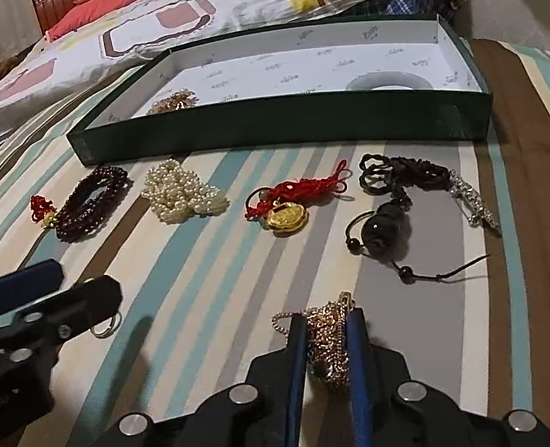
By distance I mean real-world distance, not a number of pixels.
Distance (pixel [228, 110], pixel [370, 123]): 3.6 in
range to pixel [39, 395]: 3.1 in
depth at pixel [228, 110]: 8.8 in
